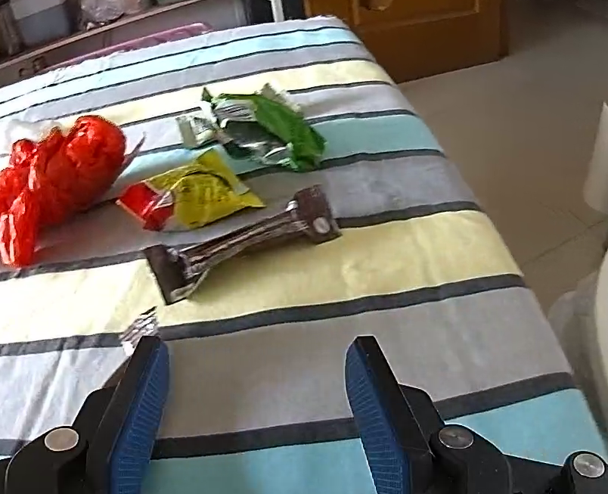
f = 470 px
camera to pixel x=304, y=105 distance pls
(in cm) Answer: About 31.8 cm.
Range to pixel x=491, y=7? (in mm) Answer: It's about 1428 mm away.
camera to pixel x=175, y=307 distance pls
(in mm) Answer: That's 194 mm.
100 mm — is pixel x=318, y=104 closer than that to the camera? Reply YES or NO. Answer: NO
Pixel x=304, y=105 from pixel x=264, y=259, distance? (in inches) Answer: Looks like 6.0 in.
